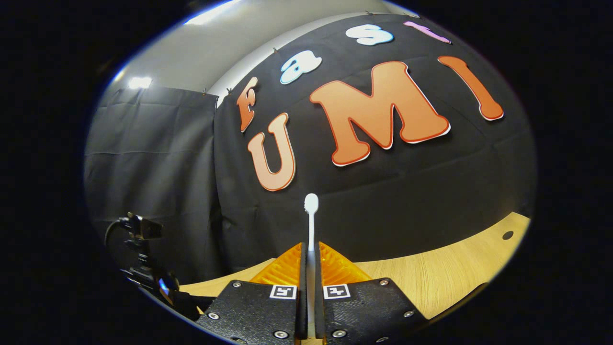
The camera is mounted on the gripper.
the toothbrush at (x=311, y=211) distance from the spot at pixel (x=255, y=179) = 60.6 centimetres
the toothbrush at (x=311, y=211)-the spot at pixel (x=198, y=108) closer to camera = The toothbrush at (x=311, y=211)
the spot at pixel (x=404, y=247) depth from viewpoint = 34.3 centimetres
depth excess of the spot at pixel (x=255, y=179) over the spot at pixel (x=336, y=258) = 59.3 centimetres
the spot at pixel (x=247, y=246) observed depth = 67.5 centimetres
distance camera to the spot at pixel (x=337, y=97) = 41.4 centimetres
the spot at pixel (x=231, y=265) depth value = 64.9 centimetres
